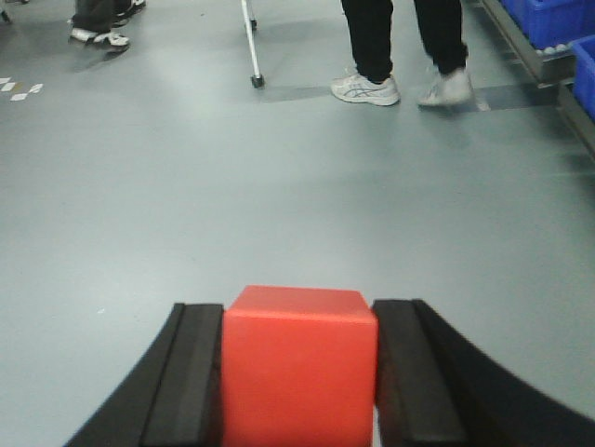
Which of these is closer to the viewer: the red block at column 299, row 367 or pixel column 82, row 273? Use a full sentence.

Weighing the red block at column 299, row 367 against pixel column 82, row 273 for camera distance, the nearer is the red block at column 299, row 367.

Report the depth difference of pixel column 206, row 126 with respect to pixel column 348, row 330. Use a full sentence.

Subtracting the depth of pixel column 348, row 330 from that of pixel column 206, row 126 gives 1.6 metres.

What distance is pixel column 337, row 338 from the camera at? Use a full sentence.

The camera is separated from pixel column 337, row 338 by 0.1 metres.

